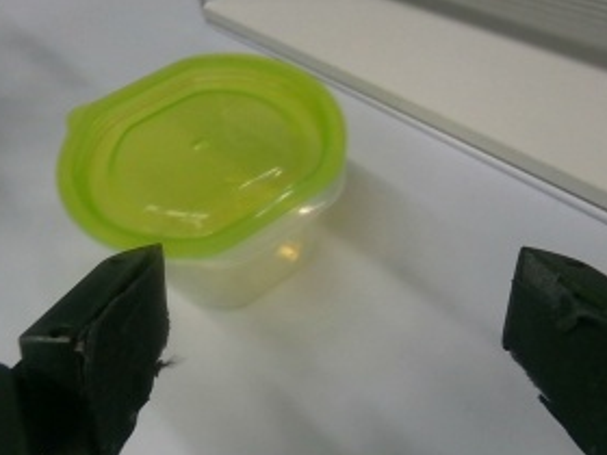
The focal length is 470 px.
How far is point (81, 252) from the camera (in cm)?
22.7
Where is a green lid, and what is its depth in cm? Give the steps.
Pixel: (202, 150)
Edge pixels: (72, 215), (330, 96)
Size in the image = √((330 − 72)² + (215 − 96)²) = 284 px
Actual size ≈ 10.1 cm
Depth = focal length × actual size ÷ size in the image = 470 × 10.1 ÷ 284 = 16.7 cm
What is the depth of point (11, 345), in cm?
20.0
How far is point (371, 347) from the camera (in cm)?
18.1
